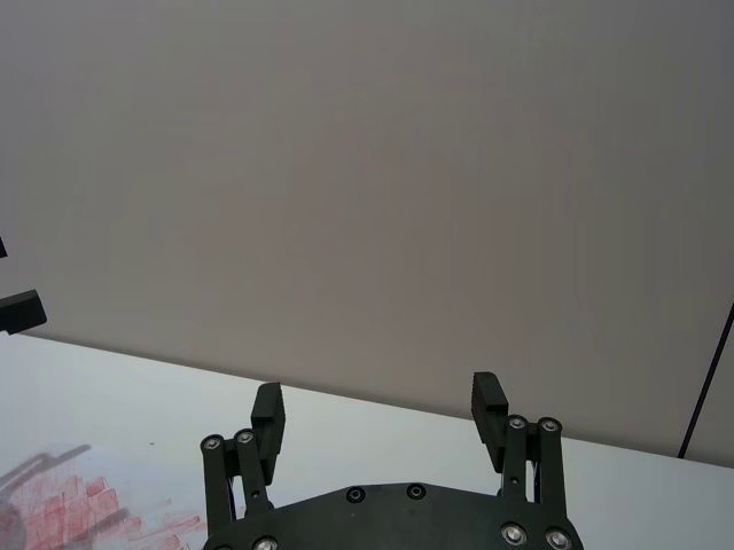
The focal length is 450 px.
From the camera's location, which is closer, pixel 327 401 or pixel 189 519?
pixel 189 519

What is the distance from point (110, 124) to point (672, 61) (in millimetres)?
441

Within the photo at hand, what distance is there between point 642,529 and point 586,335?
0.15 metres

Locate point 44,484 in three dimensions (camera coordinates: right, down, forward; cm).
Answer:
(-25.0, 16.1, 34.3)

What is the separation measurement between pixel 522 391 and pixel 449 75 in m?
0.28

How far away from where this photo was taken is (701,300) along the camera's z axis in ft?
1.08

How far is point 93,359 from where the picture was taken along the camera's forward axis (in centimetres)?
47.9

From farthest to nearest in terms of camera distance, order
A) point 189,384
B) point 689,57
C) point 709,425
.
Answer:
point 189,384, point 709,425, point 689,57

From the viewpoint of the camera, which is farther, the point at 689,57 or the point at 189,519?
the point at 189,519

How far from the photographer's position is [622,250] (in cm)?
32.6

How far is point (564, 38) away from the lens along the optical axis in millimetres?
291

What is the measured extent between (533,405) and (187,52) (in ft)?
1.39

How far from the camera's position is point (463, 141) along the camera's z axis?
32.9 centimetres

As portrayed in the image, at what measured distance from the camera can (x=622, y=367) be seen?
14.60 inches

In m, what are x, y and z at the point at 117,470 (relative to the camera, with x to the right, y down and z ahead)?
(-0.201, 0.157, 0.357)

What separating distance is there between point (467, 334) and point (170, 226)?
292 mm

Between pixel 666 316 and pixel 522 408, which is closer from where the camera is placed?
pixel 666 316

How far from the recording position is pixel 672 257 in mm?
319

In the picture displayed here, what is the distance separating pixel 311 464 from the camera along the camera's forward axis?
0.37m

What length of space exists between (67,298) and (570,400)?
1.746 feet

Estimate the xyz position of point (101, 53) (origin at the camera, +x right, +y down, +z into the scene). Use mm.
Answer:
(-229, -190, 382)

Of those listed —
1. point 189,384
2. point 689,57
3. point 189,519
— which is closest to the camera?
point 689,57

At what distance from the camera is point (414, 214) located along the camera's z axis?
357mm
